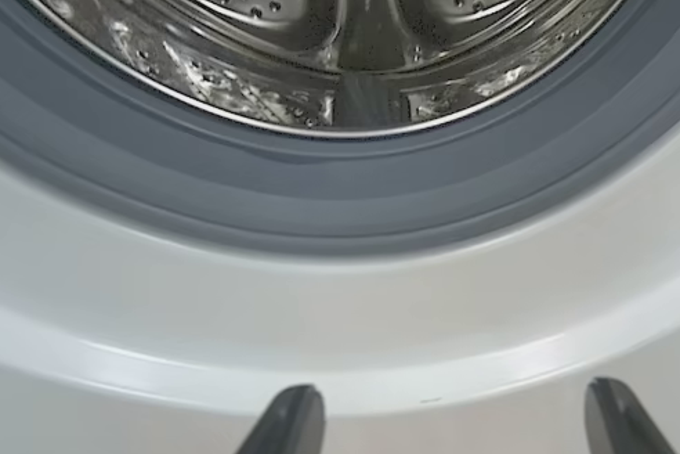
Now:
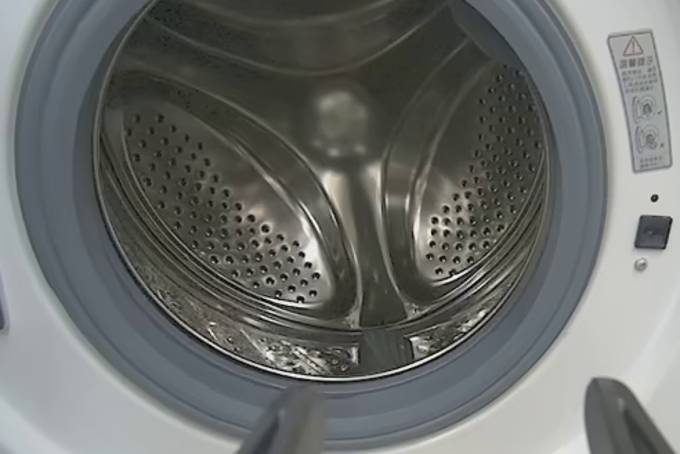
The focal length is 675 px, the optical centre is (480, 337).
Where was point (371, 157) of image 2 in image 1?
out of view
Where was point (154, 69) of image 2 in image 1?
out of view
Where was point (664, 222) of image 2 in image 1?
out of view
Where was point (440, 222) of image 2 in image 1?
out of view
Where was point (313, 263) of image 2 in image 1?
out of view
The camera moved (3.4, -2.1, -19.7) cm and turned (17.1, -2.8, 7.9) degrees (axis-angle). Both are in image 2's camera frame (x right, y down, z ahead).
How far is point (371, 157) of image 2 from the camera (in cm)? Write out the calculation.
Match in image 1: out of view, so can't triangulate
Estimated depth: about 75.2 cm
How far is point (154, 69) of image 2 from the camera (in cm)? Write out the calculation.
Match in image 1: out of view, so can't triangulate
Estimated depth: about 67.7 cm
